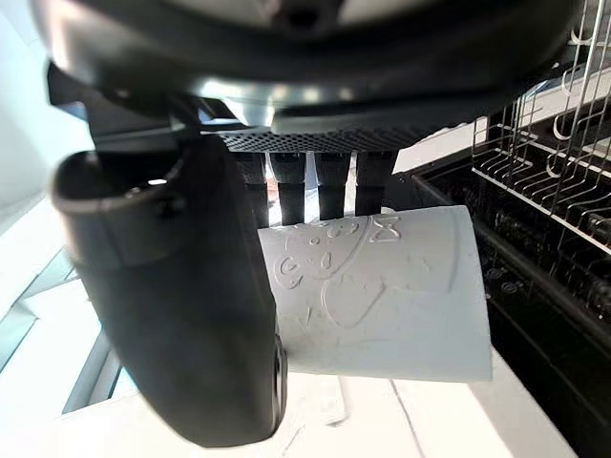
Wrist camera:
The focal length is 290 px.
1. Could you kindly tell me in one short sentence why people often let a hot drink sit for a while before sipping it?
They let it cool so that it doesn't burn their mouth.
2. Point (556, 442) closer than 90mm to the lens?
No.
3. I need to know which is nearer the camera, point (333, 312) or point (100, 106).
Point (100, 106).
4. For this image, determine the depth of the cup near (381, 297). Report lengths in millimeters. Roughly is fine.
Approximately 100mm.
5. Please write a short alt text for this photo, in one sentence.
A black robotic gripper holds a white cup beside an open dishwasher rack.
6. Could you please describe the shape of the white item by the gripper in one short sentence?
It is roughly cylindrical, with a raised cartoon design on its side.
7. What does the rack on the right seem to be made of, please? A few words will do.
Metal wire, possibly coated
